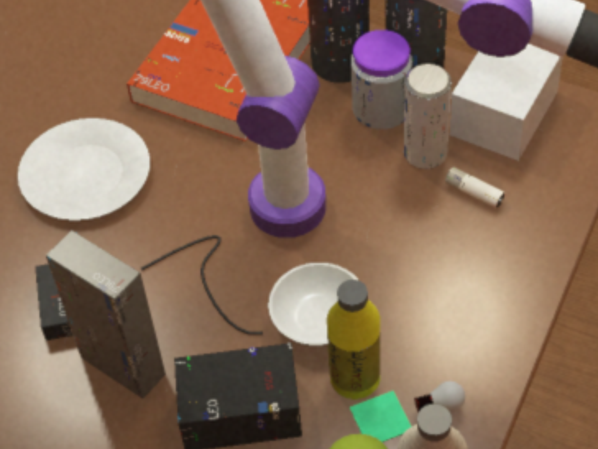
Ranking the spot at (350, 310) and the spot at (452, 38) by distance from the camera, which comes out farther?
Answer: The spot at (452, 38)
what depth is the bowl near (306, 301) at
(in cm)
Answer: About 150 cm
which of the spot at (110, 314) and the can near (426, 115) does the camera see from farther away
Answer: The can near (426, 115)
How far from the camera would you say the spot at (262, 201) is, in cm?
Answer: About 155 cm
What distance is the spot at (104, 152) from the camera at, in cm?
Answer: About 165 cm
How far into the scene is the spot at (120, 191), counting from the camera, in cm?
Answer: About 160 cm
